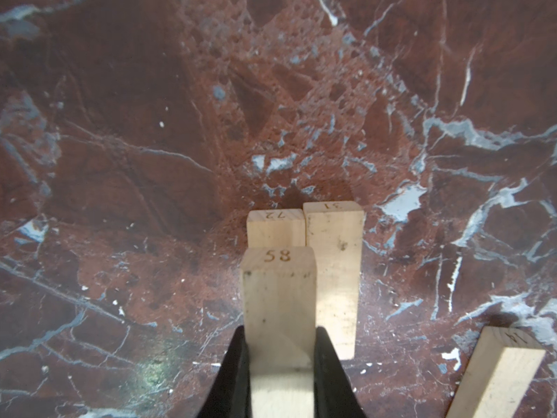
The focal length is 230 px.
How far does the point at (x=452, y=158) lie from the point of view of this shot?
10.5 cm
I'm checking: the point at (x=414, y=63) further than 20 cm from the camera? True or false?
False
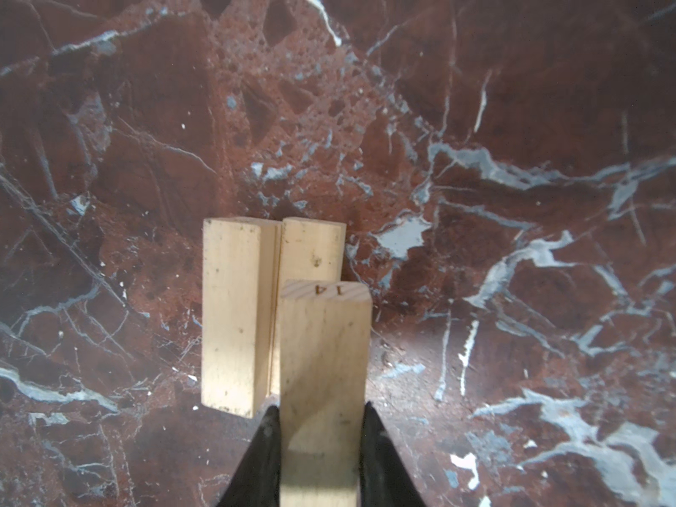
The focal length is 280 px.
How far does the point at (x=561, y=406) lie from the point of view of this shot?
12.4 cm
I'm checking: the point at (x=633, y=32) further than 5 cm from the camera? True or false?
True
